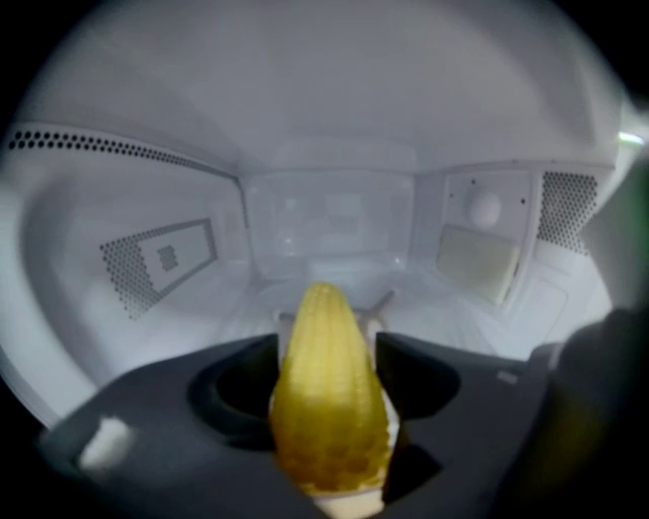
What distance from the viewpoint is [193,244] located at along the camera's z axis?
13.1 centimetres

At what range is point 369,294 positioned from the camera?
0.21 meters

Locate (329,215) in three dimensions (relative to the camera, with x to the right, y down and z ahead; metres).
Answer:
(0.006, -0.069, 0.236)

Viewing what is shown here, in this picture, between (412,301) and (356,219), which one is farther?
(356,219)

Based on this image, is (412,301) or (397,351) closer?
(397,351)

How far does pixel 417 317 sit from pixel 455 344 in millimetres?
52

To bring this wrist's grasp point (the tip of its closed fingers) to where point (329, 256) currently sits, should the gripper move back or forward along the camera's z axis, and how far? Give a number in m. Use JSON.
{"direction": "forward", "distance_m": 0.147}

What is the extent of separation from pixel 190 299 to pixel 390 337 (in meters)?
0.17

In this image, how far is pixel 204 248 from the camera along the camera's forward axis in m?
0.15

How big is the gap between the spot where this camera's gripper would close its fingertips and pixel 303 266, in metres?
0.15

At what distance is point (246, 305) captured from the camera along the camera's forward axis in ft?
0.59

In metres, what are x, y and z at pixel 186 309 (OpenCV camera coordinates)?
(-0.125, 0.046, 0.105)

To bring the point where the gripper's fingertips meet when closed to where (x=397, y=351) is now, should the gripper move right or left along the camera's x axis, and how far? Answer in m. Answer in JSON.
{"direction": "right", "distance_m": 0.026}

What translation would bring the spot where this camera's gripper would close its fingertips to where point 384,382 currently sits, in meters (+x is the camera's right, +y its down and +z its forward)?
(0.025, 0.016, -0.041)

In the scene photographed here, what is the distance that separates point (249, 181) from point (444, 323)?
32.1 cm

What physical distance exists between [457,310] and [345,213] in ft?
0.69

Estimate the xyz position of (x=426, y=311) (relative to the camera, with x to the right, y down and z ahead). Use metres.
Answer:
(0.124, 0.065, 0.163)

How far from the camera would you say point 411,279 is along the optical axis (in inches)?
9.08

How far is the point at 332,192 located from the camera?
224 millimetres

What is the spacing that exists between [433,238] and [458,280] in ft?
0.24

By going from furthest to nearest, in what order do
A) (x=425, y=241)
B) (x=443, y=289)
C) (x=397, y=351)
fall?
(x=425, y=241)
(x=443, y=289)
(x=397, y=351)

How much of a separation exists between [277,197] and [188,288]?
0.17m

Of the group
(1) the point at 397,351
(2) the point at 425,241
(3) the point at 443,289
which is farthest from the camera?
(2) the point at 425,241

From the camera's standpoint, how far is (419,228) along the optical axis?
0.755 ft

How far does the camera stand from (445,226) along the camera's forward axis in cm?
17.5

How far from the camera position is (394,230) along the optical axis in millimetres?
253
